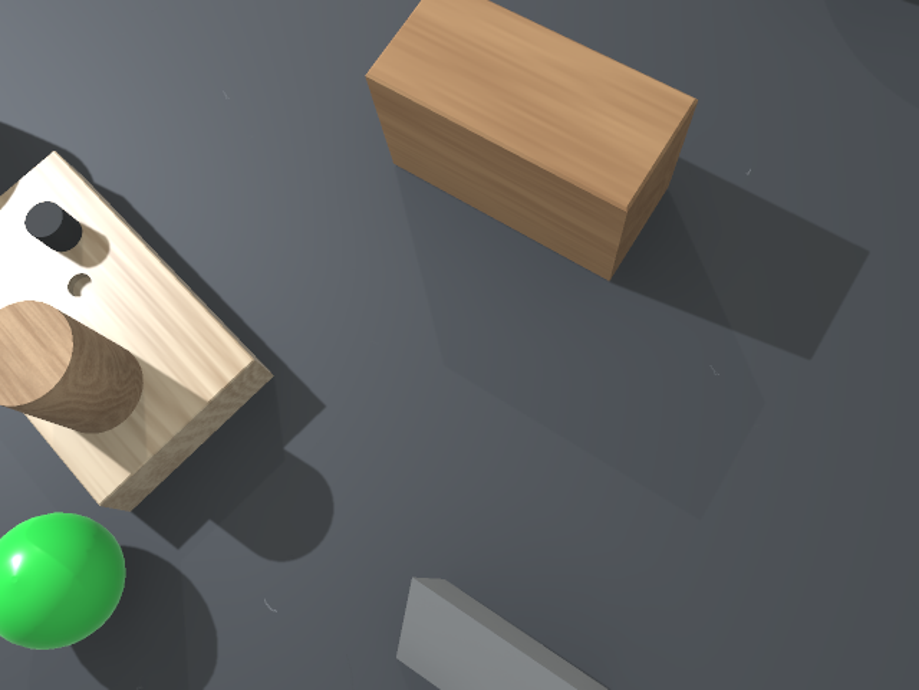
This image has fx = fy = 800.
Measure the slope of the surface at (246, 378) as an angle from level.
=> 89°.
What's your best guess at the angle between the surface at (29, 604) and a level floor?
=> 24°.
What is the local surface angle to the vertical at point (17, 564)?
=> 79°.
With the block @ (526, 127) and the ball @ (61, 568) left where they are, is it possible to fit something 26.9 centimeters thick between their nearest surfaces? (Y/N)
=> N.
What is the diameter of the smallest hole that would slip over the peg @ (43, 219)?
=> 1.3 centimeters.
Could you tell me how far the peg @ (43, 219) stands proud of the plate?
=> 1.3 centimeters.
